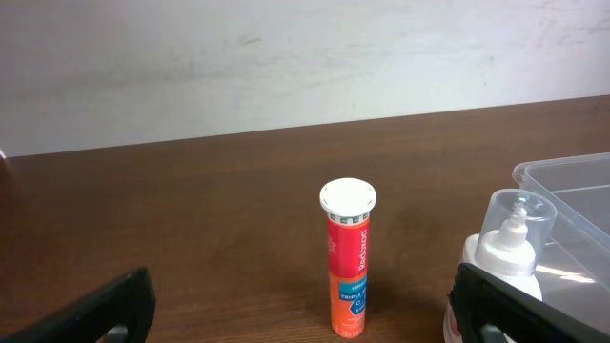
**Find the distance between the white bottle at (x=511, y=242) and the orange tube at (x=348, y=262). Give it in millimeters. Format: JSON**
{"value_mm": 99}

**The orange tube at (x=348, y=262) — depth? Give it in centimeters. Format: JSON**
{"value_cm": 20.2}

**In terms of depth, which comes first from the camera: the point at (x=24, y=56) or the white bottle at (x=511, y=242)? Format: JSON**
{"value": "white bottle at (x=511, y=242)"}

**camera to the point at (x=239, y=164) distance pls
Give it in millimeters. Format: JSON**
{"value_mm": 518}

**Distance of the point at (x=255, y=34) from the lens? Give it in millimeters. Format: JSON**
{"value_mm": 535}

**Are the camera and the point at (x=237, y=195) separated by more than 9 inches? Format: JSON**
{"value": true}

